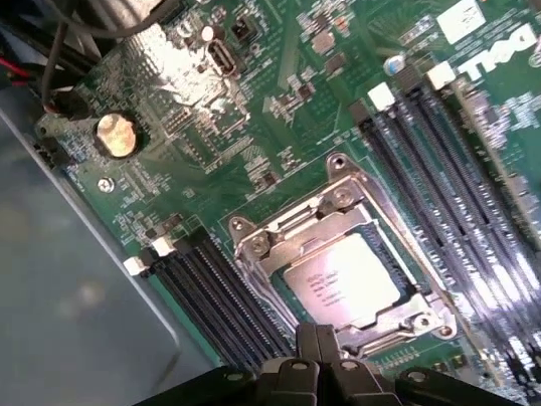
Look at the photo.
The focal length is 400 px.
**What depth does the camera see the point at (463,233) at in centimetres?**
16.4 centimeters.

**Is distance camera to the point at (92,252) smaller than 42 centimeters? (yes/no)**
Yes.

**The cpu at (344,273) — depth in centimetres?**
17.7 centimeters.

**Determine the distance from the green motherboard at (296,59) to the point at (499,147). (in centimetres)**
8.8 centimeters.

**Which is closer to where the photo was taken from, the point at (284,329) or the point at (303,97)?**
The point at (303,97).

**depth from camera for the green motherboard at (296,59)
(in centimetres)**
16.2 centimeters.

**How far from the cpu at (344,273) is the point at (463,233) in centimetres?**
5.3 centimeters.

